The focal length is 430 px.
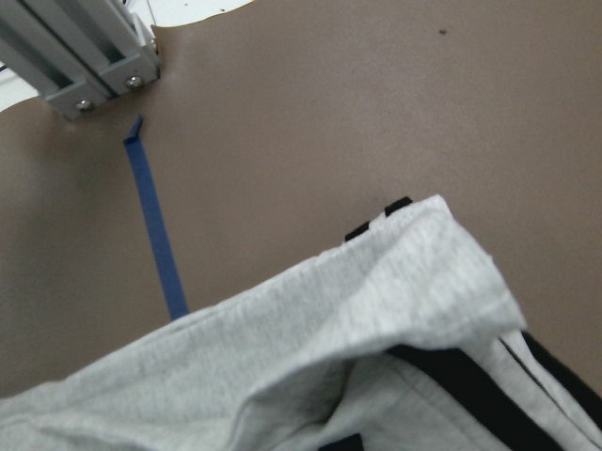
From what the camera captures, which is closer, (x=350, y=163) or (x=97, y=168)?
(x=350, y=163)

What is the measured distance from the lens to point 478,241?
205 millimetres

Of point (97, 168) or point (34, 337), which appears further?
point (97, 168)

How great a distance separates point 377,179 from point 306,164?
0.127 ft

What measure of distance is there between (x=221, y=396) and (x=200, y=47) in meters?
0.200

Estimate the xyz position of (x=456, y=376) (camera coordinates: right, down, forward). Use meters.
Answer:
(0.061, 0.060, 0.172)

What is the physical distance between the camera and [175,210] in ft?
0.778

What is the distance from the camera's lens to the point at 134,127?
10.01 inches

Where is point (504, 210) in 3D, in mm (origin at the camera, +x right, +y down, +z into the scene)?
(96, -6, 206)

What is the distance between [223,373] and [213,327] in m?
0.021

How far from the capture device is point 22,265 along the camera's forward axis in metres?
0.243

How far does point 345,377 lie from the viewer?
17.5cm

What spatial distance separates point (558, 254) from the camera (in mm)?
195

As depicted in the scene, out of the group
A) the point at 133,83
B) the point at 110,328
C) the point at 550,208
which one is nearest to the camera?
the point at 550,208

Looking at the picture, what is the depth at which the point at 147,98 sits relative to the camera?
26.0 centimetres

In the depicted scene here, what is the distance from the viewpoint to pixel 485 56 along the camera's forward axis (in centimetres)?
23.3

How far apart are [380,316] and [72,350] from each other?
0.167 m

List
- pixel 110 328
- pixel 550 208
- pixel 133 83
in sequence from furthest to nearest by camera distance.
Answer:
pixel 133 83
pixel 110 328
pixel 550 208

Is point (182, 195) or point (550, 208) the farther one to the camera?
point (182, 195)

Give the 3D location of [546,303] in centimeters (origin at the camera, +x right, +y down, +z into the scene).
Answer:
(10.6, 3.5, 19.0)

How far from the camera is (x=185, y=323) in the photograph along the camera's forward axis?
0.676 ft

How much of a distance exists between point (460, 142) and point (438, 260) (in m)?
0.099

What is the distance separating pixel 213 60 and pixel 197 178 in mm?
77
